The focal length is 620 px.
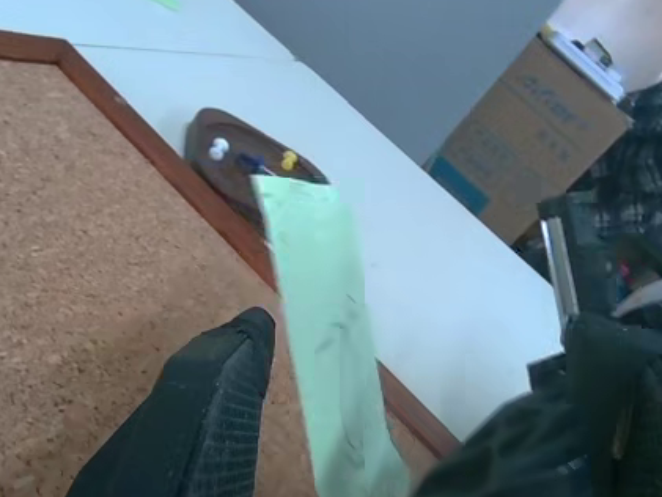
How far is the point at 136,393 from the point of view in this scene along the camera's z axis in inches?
6.61

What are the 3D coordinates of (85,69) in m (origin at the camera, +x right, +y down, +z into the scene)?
(-0.108, -0.079, 0.283)

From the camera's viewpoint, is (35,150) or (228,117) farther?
(228,117)

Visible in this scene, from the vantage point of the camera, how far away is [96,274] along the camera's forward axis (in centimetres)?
19.3

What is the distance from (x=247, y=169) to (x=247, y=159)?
0.011 metres

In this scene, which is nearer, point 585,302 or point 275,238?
point 275,238

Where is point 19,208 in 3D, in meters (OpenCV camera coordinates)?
(-0.094, -0.012, 0.193)

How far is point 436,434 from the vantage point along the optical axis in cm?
24.6

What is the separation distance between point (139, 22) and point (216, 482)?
1.344 ft

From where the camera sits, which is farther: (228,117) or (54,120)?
(228,117)

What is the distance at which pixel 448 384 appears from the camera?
328 millimetres

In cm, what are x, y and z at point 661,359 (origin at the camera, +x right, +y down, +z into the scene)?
(4.2, 1.4, 7.6)

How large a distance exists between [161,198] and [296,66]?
1.308ft

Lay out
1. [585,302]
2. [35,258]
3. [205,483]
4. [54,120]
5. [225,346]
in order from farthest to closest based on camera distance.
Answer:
[54,120]
[35,258]
[585,302]
[225,346]
[205,483]

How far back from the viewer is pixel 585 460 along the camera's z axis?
0.091 metres

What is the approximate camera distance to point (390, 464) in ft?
0.458

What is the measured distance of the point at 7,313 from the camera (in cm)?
16.1

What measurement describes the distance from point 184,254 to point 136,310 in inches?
1.66

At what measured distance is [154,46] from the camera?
410 mm

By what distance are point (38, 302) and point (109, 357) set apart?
24mm

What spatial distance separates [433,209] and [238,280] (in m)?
0.388

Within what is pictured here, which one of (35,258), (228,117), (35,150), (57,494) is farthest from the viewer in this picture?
(228,117)

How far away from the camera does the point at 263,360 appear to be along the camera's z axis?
4.08 inches
